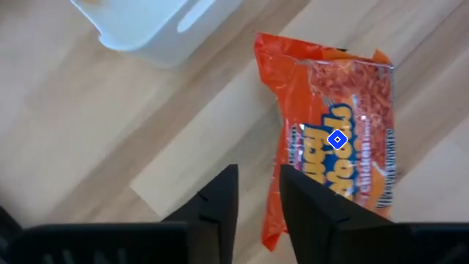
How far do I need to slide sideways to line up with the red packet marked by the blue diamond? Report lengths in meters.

Right by 0.06 m.

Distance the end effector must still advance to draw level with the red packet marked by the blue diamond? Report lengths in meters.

Approx. 0.06 m.

